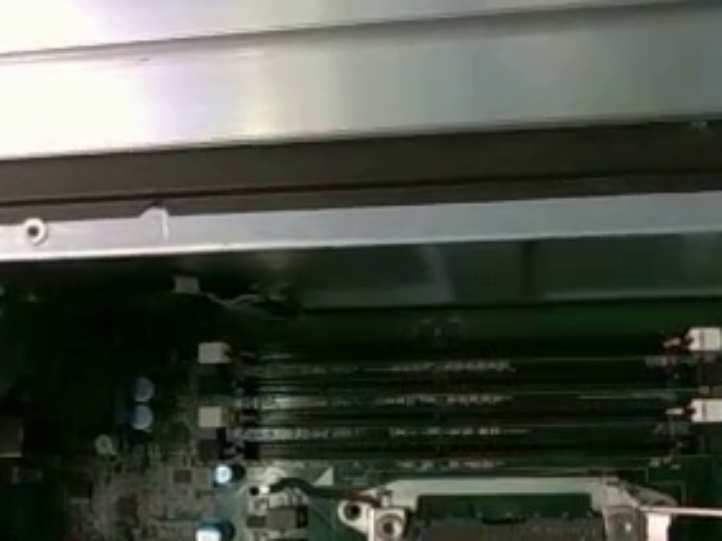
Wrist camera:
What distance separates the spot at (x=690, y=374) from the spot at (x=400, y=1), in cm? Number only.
16.1

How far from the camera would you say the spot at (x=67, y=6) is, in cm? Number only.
37.9

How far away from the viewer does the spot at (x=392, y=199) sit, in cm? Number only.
17.1

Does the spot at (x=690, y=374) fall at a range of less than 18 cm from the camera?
Nope

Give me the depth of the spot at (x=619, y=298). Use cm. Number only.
30.5

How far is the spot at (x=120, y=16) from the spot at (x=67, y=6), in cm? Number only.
2.2

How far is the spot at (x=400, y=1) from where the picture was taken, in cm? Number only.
35.5

